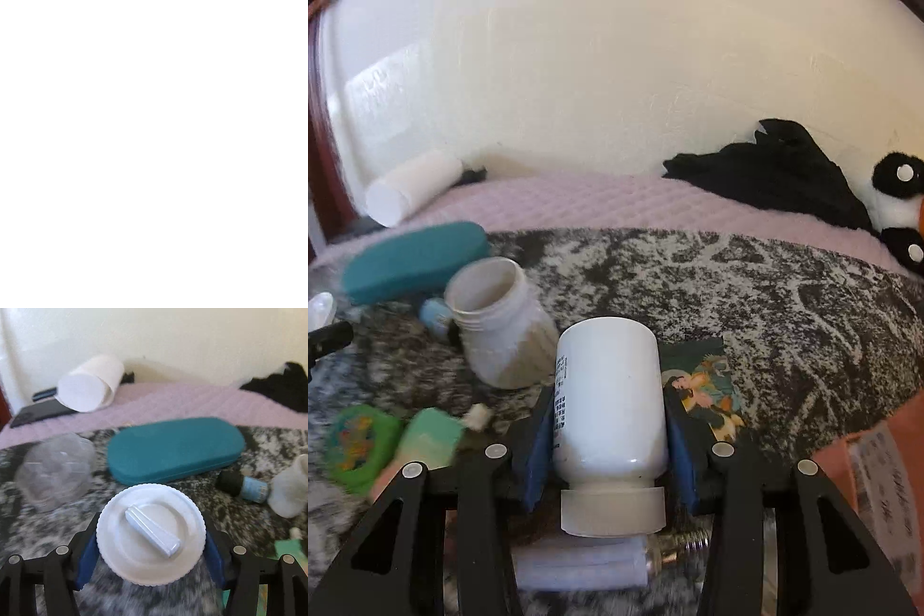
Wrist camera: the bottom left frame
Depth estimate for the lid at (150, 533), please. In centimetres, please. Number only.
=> 7.4
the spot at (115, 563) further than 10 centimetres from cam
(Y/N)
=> N
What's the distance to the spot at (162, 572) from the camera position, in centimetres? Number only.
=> 6.4
